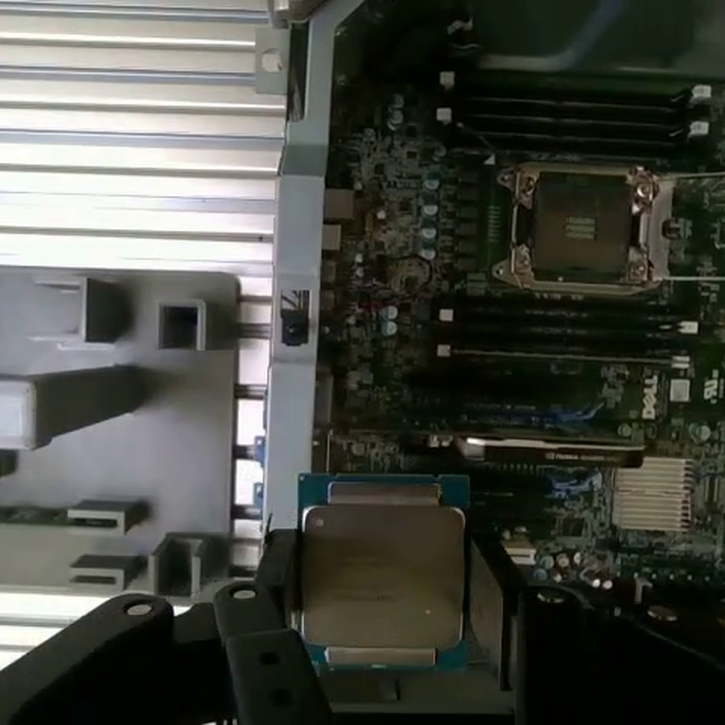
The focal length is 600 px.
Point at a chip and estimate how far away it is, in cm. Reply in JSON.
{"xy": [582, 210], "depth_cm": 35.5}
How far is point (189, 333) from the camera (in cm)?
36.5
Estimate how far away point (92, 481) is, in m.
0.384
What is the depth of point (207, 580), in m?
0.378
